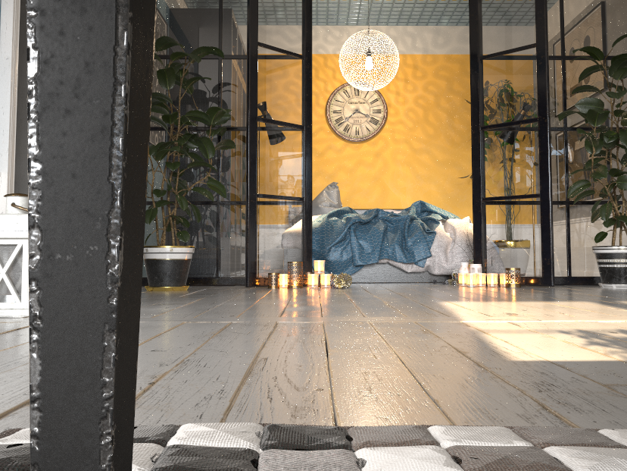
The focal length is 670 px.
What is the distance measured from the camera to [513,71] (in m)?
4.97

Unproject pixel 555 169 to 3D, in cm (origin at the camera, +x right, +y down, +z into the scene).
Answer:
(189, -51, 519)

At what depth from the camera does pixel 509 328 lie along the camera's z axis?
2114 millimetres

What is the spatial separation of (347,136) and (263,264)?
3387 mm

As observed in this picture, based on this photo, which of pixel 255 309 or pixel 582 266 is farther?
pixel 582 266

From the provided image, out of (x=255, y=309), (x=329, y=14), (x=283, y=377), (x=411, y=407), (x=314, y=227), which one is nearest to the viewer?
(x=411, y=407)

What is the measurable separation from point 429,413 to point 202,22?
4793 millimetres

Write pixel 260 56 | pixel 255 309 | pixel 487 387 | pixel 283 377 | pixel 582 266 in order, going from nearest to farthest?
pixel 487 387, pixel 283 377, pixel 255 309, pixel 260 56, pixel 582 266

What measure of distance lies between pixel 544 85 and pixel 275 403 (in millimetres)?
4329

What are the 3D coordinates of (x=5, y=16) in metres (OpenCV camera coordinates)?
(-1.38, -0.98, 2.98)

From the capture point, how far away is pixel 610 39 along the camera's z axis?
5.22 m

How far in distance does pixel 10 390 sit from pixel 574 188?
14.2 feet

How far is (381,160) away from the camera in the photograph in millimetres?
7859

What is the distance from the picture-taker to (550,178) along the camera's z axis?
15.6ft

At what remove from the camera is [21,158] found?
213 inches

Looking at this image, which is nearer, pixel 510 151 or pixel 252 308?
pixel 252 308

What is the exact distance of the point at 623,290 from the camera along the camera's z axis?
4316 mm

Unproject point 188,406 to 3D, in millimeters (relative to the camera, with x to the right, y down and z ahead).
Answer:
(-189, 257, 1028)

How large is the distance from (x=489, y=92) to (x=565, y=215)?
1120 millimetres

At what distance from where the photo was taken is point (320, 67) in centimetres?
789

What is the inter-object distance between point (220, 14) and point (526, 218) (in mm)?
2822

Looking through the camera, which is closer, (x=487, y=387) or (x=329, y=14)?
(x=487, y=387)

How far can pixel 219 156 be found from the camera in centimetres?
519
